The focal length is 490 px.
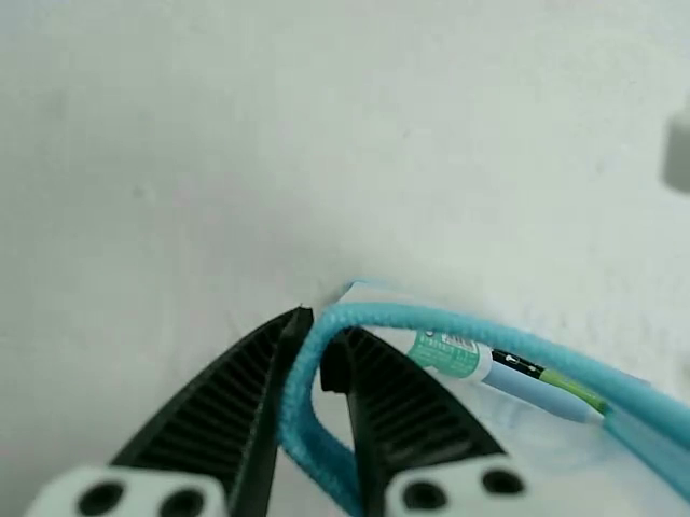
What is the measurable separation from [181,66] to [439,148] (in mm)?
145

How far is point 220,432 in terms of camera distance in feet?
0.297

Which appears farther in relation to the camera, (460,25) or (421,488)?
(460,25)

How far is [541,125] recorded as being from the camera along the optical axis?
0.274 metres

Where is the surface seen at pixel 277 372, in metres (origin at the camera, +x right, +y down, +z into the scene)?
(-0.013, 0.028, 0.114)

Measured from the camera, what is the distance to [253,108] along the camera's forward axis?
0.863 ft

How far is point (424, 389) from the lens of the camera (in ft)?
0.334

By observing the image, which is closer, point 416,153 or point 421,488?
point 421,488

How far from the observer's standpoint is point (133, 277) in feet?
0.858

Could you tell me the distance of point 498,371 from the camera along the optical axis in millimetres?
264

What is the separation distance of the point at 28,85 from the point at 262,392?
0.783ft

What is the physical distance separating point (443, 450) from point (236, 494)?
35 mm

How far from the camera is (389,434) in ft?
0.290

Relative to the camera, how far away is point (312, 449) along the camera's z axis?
0.366 feet

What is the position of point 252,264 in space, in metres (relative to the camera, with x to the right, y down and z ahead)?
(-0.044, 0.007, 0.266)

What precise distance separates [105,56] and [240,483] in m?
0.248
